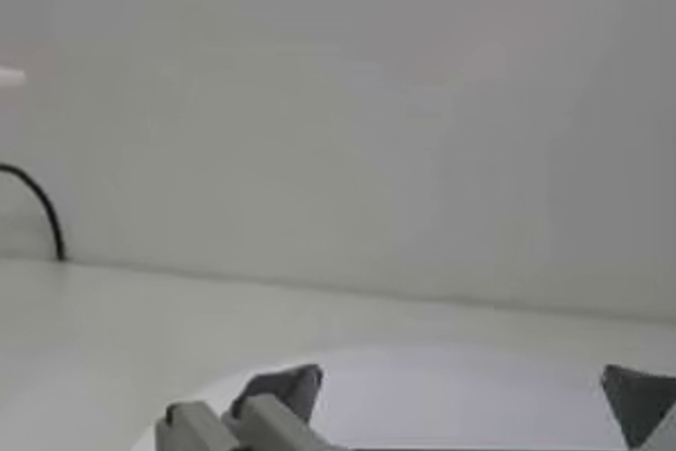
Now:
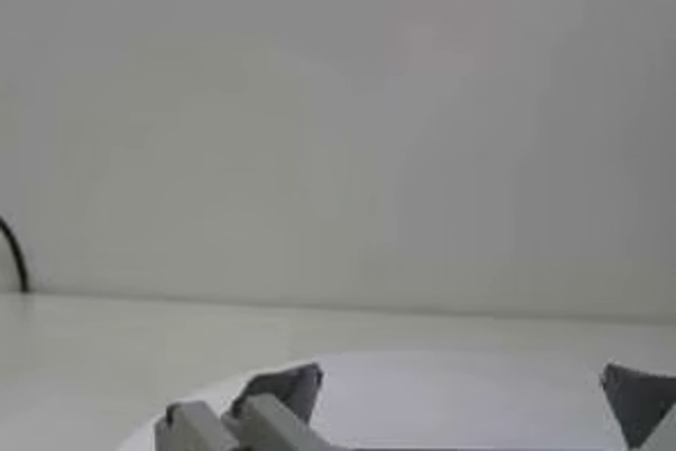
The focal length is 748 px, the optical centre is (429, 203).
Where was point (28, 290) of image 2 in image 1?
[64, 259]
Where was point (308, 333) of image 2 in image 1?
[334, 318]
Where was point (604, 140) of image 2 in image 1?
[653, 134]
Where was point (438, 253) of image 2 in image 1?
[475, 243]
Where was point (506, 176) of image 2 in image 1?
[549, 167]
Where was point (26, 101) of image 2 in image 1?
[65, 70]
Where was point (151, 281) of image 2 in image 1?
[184, 257]
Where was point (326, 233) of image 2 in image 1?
[362, 217]
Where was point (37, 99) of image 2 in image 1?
[77, 68]
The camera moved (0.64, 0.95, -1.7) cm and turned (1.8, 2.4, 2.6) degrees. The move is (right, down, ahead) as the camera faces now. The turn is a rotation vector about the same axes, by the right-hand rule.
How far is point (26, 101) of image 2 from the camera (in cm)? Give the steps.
Match in image 1: (65, 70)
Lens distortion: small
Corrected for the turn = (65, 70) rotated by (-1.8, -2.4, -2.6) degrees = (22, 109)
Parallax in y = 109 - 101 = 8 px, too small to triangulate
Estimated depth ~ 63.5 cm
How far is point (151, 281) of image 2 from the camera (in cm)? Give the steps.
Match in image 1: (184, 257)
Lens distortion: small
Corrected for the turn = (184, 257) rotated by (-1.8, -2.4, -2.6) degrees = (151, 294)
Parallax in y = 294 - 281 = 13 px
Pixels from centre = 294 - 203 = 91 px
Depth = (focal length * move down - pixels from centre * move ahead) / parallax = (748 * 0.95 - 91 * (-1.7)) / 13 = (710.6 - (-154.7)) / 13 = 865.3 / 13 = 66.6 cm
